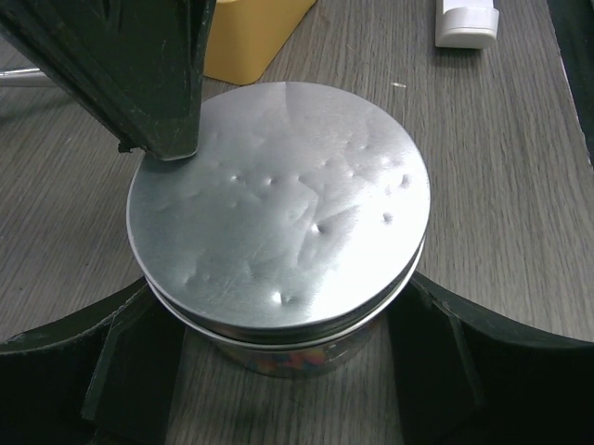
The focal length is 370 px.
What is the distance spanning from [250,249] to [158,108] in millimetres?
42

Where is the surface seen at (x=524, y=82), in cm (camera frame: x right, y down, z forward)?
(13.2, -8.3, 21.0)

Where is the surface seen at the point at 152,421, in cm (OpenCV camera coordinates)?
(-4.0, 5.4, 9.8)

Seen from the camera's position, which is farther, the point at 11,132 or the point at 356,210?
the point at 11,132

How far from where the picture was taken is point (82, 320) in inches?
3.30

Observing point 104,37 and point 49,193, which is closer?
point 104,37

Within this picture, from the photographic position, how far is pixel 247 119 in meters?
0.111

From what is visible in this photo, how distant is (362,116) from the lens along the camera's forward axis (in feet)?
0.356

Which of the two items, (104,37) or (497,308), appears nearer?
(104,37)

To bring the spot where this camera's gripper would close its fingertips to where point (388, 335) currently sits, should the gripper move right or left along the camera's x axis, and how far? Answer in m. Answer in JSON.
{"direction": "right", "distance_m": 0.039}

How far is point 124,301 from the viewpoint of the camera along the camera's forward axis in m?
0.097

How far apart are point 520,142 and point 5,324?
25.7 centimetres

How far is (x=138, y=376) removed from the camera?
0.292ft

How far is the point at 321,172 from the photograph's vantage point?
9.8cm

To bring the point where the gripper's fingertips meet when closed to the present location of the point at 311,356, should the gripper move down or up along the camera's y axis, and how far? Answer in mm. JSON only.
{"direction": "down", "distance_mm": 20}

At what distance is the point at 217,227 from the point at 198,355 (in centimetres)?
7.5

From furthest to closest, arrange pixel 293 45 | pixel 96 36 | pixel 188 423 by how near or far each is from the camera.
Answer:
pixel 293 45, pixel 188 423, pixel 96 36

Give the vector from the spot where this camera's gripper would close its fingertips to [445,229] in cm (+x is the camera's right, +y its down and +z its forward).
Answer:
(7.0, -1.6, 1.6)

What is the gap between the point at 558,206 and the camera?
0.554ft

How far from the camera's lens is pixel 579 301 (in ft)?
0.480

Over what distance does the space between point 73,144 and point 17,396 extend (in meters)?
0.185

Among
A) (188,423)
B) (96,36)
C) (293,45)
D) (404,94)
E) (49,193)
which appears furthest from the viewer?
(293,45)

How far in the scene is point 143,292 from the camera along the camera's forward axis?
0.104m

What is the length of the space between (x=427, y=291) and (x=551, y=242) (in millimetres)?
93

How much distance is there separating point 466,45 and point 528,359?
0.687ft

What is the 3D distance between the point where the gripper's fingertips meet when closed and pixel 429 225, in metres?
0.068

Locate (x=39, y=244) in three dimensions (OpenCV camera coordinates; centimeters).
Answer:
(-12.3, 0.9, 17.1)
